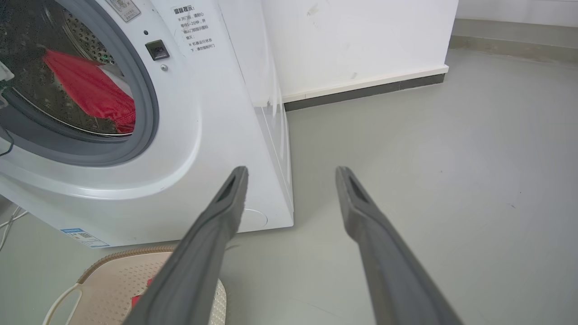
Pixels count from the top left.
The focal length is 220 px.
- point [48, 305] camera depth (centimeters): 57
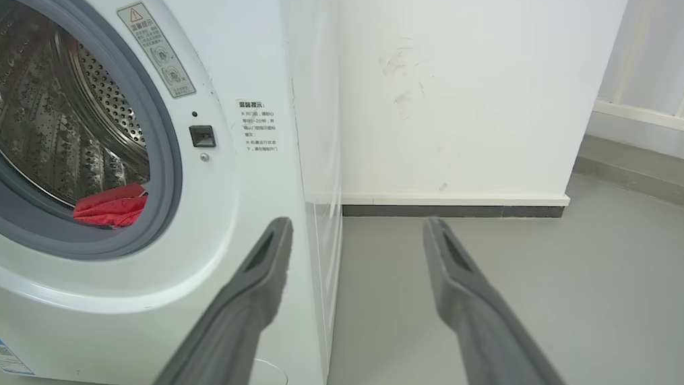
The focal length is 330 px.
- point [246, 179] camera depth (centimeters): 34
